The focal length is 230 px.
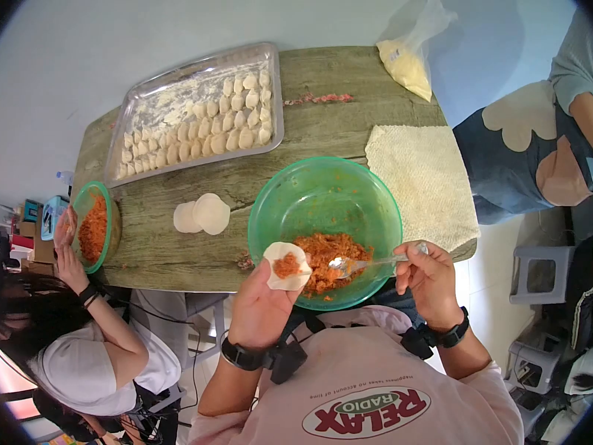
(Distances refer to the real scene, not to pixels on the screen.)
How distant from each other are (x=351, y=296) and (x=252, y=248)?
170 mm

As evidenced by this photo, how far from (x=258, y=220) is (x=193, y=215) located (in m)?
0.173

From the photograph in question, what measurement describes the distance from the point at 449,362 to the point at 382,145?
425 mm

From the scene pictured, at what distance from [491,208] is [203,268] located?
95.9cm

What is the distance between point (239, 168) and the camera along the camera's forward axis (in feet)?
1.466

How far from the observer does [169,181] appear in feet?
1.517

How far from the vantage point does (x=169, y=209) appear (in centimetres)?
45.2

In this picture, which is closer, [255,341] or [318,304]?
[255,341]

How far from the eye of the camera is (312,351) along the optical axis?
308 mm

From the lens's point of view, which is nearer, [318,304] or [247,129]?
[318,304]

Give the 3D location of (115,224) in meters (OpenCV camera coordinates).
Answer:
(-0.438, 0.009, 0.424)

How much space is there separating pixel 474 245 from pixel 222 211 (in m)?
0.529

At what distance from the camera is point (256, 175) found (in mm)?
442

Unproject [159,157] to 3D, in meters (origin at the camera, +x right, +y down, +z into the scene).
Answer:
(-0.318, -0.148, 0.443)

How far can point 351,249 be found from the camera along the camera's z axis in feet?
1.254

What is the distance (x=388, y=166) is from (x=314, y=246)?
0.703 ft

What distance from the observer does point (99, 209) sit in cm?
43.7

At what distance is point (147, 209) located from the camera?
459mm

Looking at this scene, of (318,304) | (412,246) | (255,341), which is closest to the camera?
(255,341)

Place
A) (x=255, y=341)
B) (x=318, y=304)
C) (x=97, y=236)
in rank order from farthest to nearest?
(x=97, y=236) → (x=318, y=304) → (x=255, y=341)

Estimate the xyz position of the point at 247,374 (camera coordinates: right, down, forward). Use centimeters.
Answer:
(-6.7, 20.7, 25.5)

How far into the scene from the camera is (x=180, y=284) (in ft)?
1.398
